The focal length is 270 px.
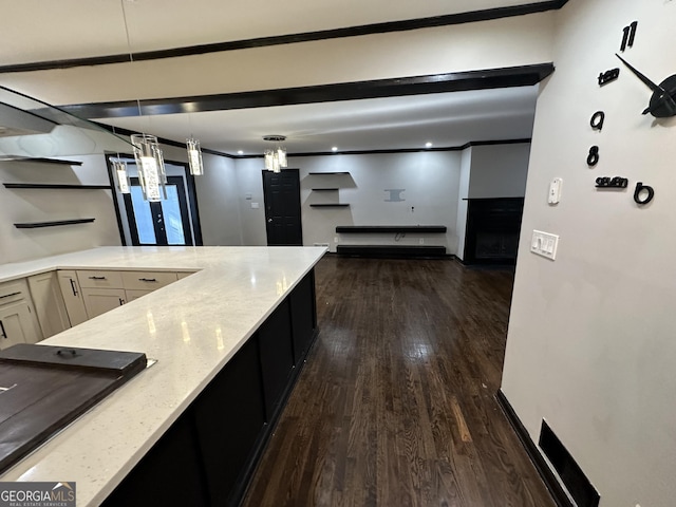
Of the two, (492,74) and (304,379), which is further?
(304,379)

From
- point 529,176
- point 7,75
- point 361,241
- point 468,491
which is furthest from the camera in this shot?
point 361,241

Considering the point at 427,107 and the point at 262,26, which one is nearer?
the point at 262,26

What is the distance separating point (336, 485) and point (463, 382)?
1229mm

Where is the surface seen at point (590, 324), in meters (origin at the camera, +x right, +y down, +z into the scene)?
(1.06, 0.30, 1.15)

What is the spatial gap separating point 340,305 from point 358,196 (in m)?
3.14

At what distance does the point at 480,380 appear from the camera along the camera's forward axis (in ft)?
7.00

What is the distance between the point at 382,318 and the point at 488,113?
2.66 metres

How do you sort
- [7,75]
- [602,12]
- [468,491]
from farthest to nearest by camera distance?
[7,75] > [468,491] > [602,12]

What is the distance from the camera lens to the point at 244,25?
158 cm

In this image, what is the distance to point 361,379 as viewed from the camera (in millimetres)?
2178

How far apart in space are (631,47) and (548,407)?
1592 millimetres

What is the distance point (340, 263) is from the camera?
18.7 feet

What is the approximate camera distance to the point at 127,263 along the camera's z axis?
92.3 inches

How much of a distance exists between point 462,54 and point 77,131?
2.83 m

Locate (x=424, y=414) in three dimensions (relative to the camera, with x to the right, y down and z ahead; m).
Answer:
(0.58, 1.08, 1.83)

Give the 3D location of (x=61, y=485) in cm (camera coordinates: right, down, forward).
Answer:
(-55, 46, 54)

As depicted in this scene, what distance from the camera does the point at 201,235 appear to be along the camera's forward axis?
5.09 m

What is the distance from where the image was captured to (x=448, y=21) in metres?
1.50

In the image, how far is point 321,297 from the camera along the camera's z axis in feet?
12.8

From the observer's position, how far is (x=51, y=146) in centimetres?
229

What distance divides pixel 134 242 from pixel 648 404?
4.91 metres

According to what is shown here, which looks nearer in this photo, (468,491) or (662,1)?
(662,1)
